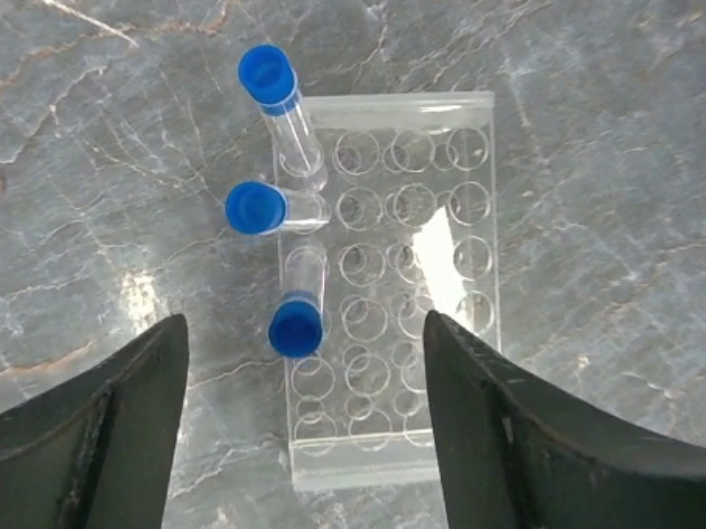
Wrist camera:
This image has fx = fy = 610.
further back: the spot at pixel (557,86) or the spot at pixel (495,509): spot at pixel (557,86)
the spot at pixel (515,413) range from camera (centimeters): 9.1
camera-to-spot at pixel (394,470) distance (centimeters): 24.5
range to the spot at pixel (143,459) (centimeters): 10.9
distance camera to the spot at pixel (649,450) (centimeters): 7.4
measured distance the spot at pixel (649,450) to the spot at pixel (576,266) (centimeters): 18.9
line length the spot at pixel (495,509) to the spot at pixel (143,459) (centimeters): 6.2
